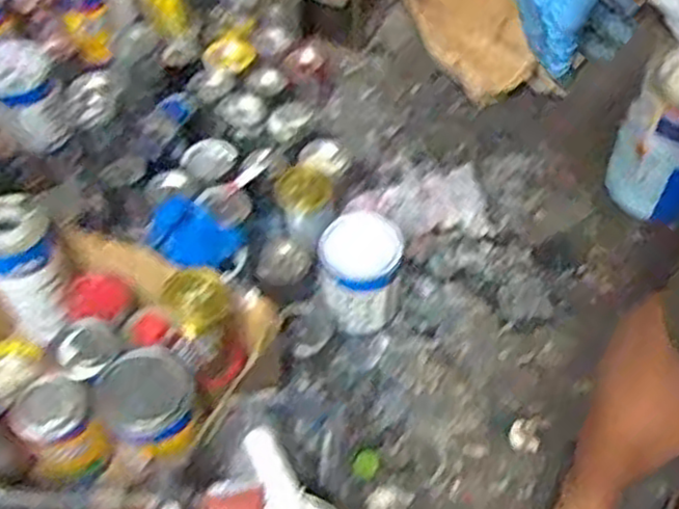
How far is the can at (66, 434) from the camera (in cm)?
85.7
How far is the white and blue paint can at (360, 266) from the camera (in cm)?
102.4
